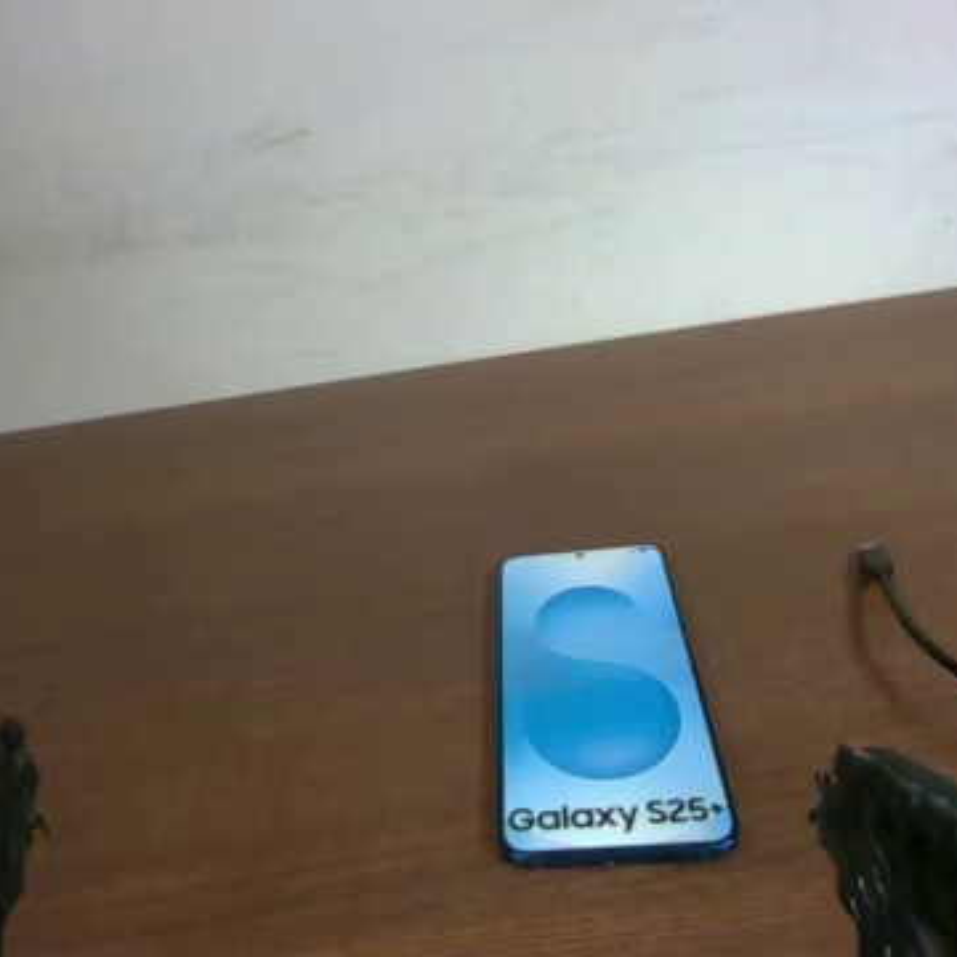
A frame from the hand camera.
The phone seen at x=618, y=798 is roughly 0.075 m across.
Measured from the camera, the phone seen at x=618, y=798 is 0.285 m away.
